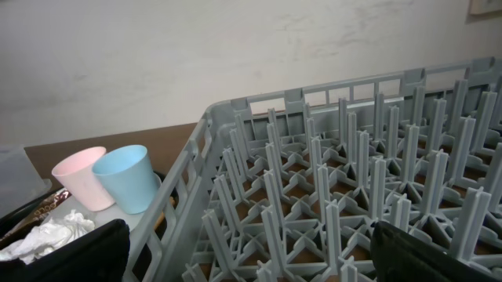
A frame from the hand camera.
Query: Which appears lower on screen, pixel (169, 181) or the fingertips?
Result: The fingertips.
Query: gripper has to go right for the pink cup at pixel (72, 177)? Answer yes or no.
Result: No.
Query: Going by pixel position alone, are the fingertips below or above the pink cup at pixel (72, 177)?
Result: Below.
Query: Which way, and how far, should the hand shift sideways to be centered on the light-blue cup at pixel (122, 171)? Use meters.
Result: Left by 0.166 meters.
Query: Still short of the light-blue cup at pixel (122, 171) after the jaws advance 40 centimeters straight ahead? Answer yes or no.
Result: No.
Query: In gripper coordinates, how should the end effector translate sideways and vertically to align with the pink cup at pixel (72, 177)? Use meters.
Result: Left by 0.250 meters, down by 0.125 meters.
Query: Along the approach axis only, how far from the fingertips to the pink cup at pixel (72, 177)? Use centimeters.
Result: 22.9 centimeters.
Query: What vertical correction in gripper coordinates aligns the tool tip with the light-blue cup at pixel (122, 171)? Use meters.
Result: Down by 0.103 meters.
